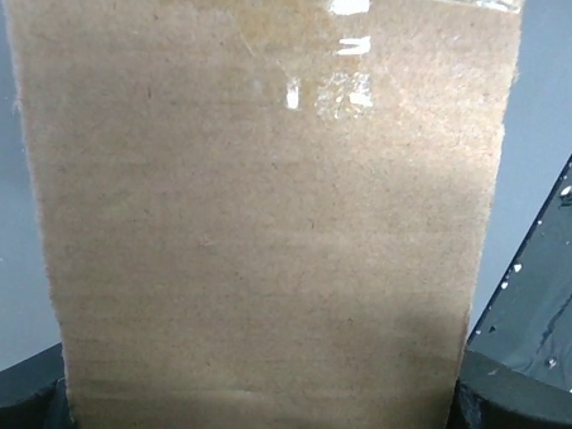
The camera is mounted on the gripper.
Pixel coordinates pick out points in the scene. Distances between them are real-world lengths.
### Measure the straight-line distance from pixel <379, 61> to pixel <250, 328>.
Around 1.6 inches.

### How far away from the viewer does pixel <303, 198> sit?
Estimated at 2.7 inches.

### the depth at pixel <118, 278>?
About 2.7 inches from the camera.

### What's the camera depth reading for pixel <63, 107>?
I'd say 2.5 inches.

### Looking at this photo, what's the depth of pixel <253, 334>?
Estimated at 2.8 inches.

